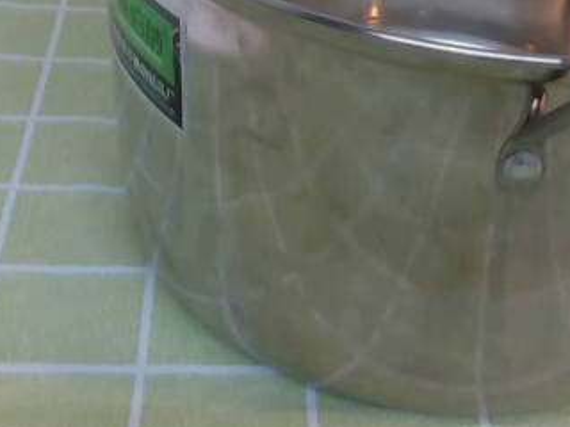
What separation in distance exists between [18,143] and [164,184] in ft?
0.397

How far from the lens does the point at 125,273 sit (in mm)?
360

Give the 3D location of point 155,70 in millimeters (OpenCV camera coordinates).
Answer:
(-34, -38, 286)

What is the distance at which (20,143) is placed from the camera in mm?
413

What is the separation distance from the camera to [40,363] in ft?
1.076

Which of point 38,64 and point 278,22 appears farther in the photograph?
point 38,64

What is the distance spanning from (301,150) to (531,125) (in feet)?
0.191

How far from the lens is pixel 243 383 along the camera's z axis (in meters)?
0.325

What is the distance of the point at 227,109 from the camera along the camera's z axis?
0.268 meters

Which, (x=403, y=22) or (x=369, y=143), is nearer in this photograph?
(x=369, y=143)

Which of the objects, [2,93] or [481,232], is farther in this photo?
[2,93]

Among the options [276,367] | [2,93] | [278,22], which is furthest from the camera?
[2,93]

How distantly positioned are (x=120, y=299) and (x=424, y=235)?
12.6cm

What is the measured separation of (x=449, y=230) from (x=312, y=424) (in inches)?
3.38

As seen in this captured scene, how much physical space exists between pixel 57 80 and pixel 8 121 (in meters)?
0.034

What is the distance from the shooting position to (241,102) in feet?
0.859

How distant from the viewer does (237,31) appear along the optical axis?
24.6 cm

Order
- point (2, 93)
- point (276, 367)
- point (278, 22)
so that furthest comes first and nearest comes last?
point (2, 93) > point (276, 367) > point (278, 22)

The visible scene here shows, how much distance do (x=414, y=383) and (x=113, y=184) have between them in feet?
0.483

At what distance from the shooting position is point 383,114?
239 mm

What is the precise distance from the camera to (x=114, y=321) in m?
0.343

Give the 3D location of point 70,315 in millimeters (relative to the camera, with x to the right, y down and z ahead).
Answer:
(-67, 32, 344)

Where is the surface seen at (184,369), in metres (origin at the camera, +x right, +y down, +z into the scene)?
(-0.030, 0.047, 0.328)
